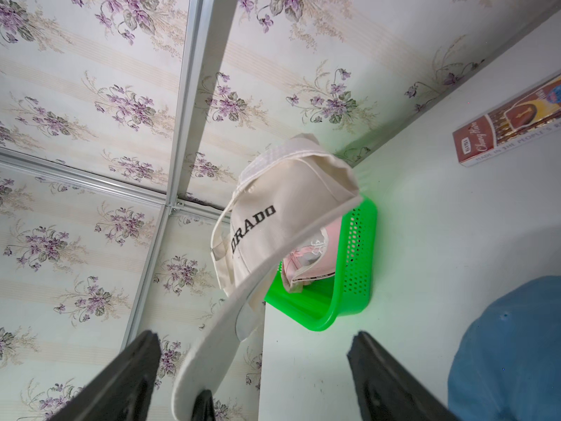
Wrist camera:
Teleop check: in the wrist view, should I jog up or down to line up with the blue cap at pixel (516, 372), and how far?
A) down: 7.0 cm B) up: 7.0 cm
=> A
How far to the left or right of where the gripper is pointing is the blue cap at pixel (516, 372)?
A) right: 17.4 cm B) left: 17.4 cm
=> A
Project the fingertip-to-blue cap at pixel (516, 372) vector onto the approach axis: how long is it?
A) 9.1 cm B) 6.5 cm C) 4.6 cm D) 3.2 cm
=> D
